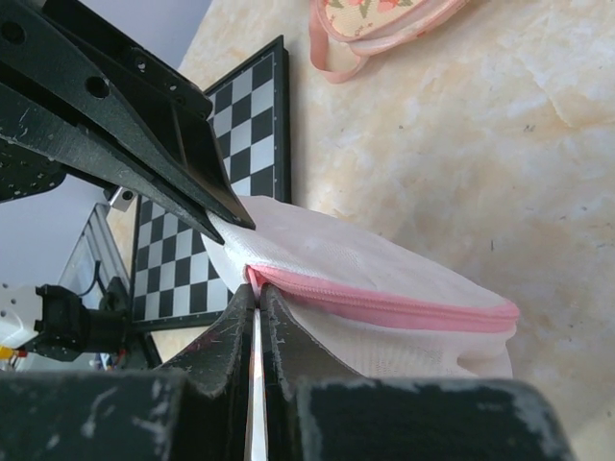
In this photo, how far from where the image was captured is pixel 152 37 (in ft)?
2.212

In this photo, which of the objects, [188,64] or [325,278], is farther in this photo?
[188,64]

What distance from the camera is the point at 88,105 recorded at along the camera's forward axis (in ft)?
0.494

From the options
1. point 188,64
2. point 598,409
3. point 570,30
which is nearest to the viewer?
point 598,409

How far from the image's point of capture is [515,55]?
31.4cm

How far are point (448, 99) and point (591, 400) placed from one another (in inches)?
8.96

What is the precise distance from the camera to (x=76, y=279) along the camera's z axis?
30.41 inches

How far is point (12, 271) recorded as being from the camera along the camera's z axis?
30.15 inches

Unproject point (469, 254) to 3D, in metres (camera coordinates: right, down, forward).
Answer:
(0.114, 0.017, 0.305)

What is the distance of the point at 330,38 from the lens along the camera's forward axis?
0.445m

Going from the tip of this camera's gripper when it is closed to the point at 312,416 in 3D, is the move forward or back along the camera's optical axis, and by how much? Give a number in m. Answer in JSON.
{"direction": "back", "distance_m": 0.116}

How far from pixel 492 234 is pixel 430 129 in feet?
0.335

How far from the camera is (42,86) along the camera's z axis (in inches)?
5.79

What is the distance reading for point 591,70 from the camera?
280mm

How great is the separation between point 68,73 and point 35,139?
0.029 meters

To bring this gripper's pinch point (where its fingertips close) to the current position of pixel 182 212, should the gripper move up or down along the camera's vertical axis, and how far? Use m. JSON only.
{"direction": "up", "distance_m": 0.029}

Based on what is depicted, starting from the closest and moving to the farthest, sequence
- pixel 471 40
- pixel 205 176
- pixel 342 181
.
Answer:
pixel 205 176
pixel 471 40
pixel 342 181

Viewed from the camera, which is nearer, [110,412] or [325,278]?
[110,412]

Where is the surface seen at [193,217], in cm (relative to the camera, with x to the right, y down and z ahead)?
(-4.6, -0.5, 16.2)

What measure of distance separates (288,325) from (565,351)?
226 millimetres

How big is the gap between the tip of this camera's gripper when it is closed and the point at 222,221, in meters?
0.035

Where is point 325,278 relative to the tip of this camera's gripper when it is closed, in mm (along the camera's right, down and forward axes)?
(23, -4, 5)

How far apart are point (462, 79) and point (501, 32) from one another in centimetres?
4.1

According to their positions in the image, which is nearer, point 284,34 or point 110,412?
point 110,412

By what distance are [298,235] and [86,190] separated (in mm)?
737

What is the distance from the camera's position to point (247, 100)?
48.8 centimetres

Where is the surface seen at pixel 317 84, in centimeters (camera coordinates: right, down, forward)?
(1.0, -15.6, 44.4)
